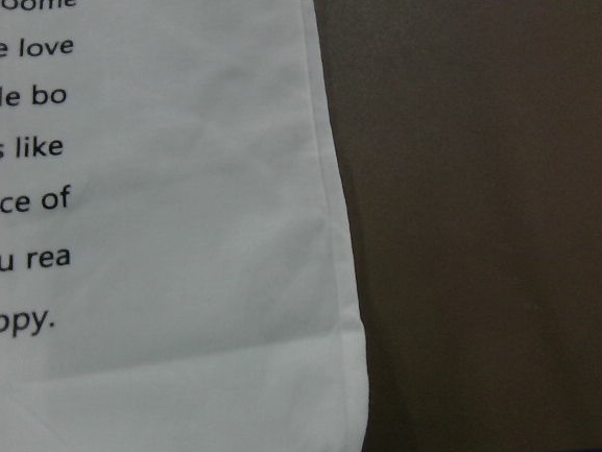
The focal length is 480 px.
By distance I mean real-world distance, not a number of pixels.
1. Please give distance of pixel (301, 427) from pixel (462, 135). Reply in plain English.
About 128mm, straight-line.
2. Please give distance of pixel (425, 193) from pixel (312, 366). Reply in plain English.
About 80mm, straight-line.
3. Please give distance of pixel (44, 430) from pixel (143, 274). Reply in plain English.
About 64mm, straight-line.
4. Pixel (312, 366) is how far from the camera? Reply in plain English.
I'd say 173mm.
5. So how far away from us is pixel (44, 430) in this picture? Reply in plain English.
It's roughly 170mm from the lens.
6. If I'm looking through this camera, how far away is pixel (24, 349)? Reply in plain English.
It's roughly 176mm from the lens.
7. Which is nearer to the camera, would you say: pixel (462, 135) or pixel (301, 427)? Reply in plain English.
That's pixel (301, 427).
